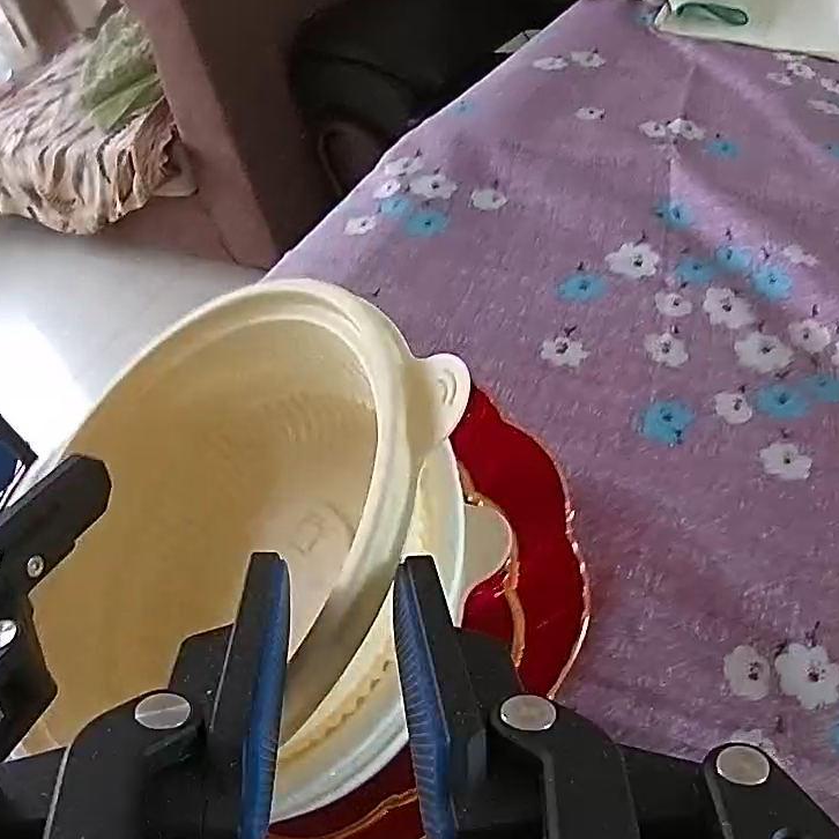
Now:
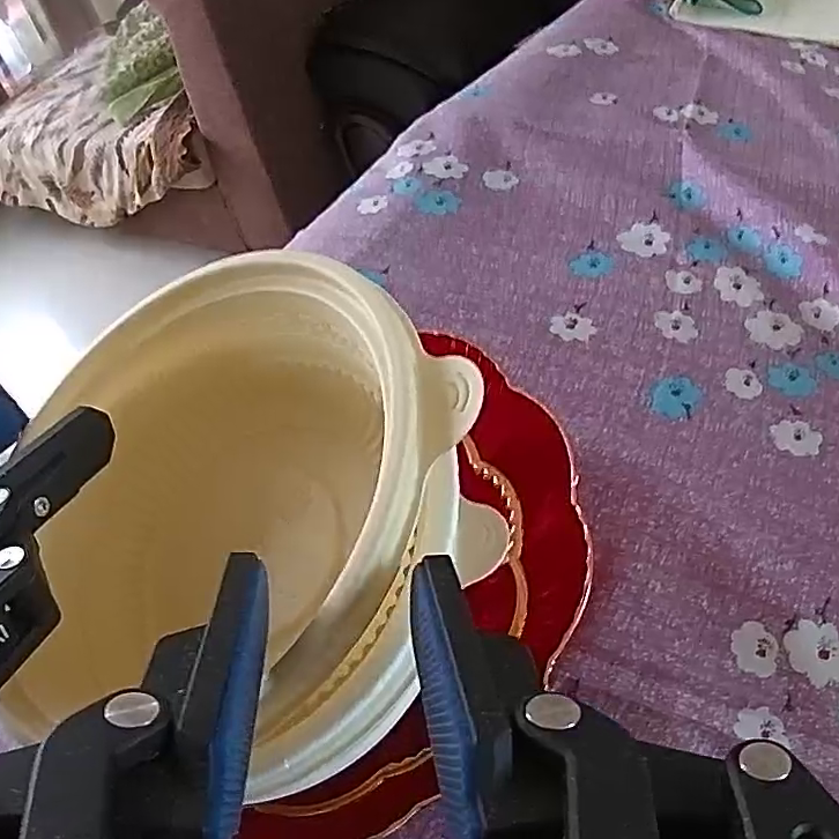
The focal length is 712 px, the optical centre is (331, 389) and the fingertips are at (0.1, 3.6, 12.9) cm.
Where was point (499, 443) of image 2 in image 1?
[493, 471]
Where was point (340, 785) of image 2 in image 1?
[346, 813]
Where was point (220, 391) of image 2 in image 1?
[221, 427]
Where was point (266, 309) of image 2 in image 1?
[264, 341]
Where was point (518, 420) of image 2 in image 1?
[510, 446]
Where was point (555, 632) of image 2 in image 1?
[554, 664]
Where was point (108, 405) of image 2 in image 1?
[103, 451]
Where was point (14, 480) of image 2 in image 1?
[5, 538]
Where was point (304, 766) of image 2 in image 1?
[312, 795]
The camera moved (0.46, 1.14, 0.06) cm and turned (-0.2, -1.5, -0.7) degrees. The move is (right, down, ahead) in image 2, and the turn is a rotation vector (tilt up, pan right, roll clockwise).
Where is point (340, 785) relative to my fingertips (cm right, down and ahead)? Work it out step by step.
In image 1: (346, 813)
Lens distortion: too large to triangulate
Estimated depth ≈ 18.0 cm
Right of the camera ≈ 0.3 cm
Down from the camera ≈ 11.3 cm
From the fingertips = (right, down, depth) − fingertips = (0.3, 11.3, 18.0) − (0.1, 3.6, 12.9) = (0.2, 7.7, 5.1) cm
Would the fingertips close on that exact spot? no
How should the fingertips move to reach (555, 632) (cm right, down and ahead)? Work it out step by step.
In image 1: (554, 664)
Lens distortion: too large to triangulate
Estimated depth ≈ 18.2 cm
Right of the camera ≈ 6.2 cm
Down from the camera ≈ 6.7 cm
From the fingertips = (right, down, depth) − fingertips = (6.2, 6.7, 18.2) − (0.1, 3.6, 12.9) = (6.1, 3.1, 5.3) cm
Would the fingertips close on that exact spot? no
